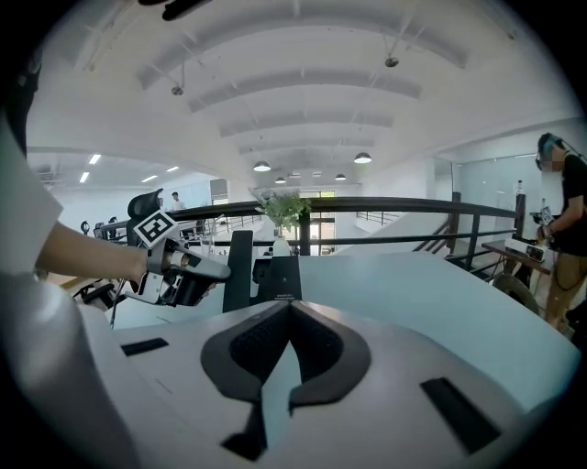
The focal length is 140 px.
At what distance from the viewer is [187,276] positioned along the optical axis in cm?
20.7

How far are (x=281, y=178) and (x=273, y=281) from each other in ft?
22.99

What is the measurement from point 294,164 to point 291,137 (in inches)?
63.47

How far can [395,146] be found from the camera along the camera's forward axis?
135.99 inches

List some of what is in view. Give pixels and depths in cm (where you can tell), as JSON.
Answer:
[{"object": "white arched ceiling", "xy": [303, 82]}, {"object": "dark railing", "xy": [413, 203], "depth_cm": 61.6}]

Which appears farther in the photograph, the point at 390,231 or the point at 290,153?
the point at 290,153

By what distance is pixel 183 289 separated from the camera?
20.1 centimetres

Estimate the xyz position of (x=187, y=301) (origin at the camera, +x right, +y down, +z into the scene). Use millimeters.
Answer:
(-190, 126, 198)

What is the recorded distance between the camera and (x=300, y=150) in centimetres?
527.2

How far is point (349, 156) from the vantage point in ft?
17.48

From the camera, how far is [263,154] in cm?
544.5

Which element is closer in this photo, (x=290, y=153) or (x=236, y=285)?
(x=236, y=285)

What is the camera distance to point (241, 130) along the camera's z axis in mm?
3880

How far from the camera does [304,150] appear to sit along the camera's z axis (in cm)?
526.1

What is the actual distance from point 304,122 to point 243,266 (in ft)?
15.98

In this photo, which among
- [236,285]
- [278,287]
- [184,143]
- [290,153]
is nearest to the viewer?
[236,285]

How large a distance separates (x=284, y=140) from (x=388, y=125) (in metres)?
3.63

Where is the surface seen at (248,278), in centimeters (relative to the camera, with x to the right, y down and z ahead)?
(-8.1, 8.2, 23.5)
